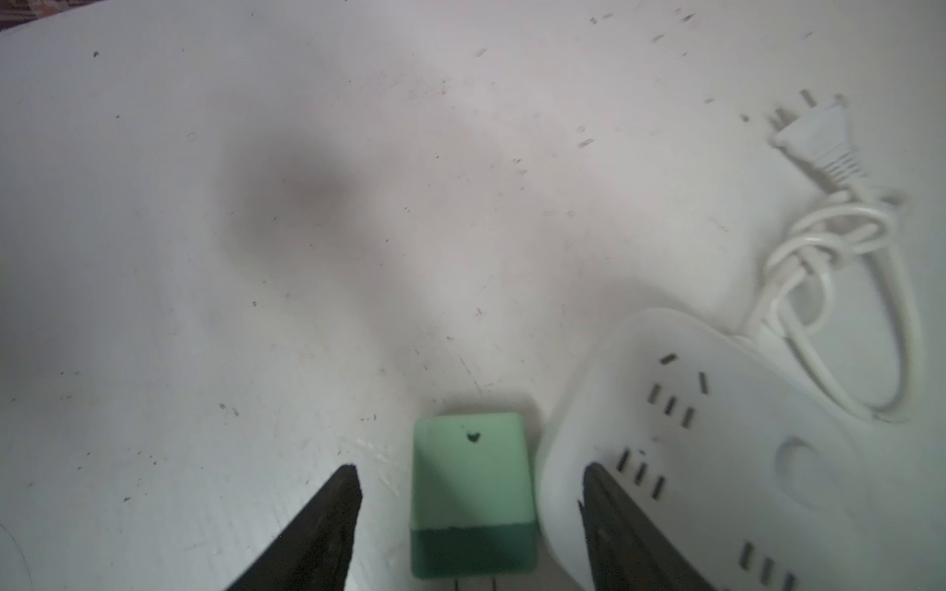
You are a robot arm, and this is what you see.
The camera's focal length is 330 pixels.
If the white power strip were packed so it is in the same image column as the mint-green plug at (x=473, y=491), would that mean pushing it left?
yes

In a photo editor, should I drag the white power strip left or right to bring it horizontally closer to the mint-green plug at (x=473, y=491)?
left

If this scene were split into depth-ordered layers for compositing, would the layer for the two-pin plug at (x=819, y=133) sit below the layer for the mint-green plug at (x=473, y=491)?
yes

